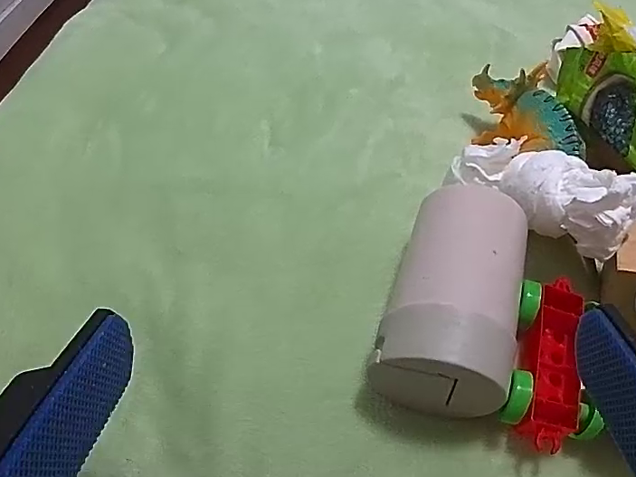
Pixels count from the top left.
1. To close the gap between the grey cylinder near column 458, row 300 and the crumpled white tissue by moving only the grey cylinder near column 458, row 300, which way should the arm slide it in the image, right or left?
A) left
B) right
B
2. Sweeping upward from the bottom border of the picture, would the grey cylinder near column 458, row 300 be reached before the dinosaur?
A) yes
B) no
A
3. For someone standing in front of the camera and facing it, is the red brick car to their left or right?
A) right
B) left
B
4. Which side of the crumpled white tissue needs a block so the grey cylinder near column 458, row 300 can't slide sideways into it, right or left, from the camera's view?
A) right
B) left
B
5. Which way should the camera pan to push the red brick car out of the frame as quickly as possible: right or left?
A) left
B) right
A
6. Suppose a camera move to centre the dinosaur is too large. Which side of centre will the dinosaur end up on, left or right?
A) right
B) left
B
